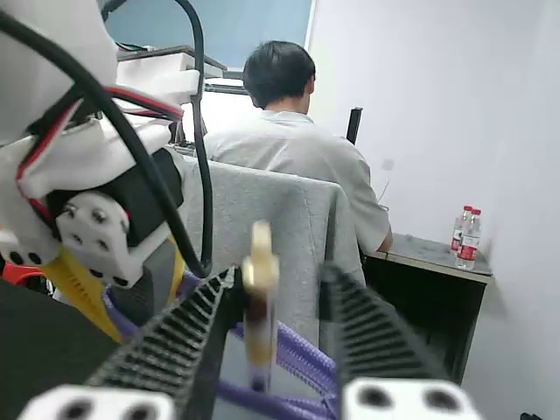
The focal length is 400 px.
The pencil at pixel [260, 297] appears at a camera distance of 0.13 m.
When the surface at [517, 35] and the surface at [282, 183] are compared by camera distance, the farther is the surface at [517, 35].
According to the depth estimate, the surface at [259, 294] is 0.12 m from the camera.
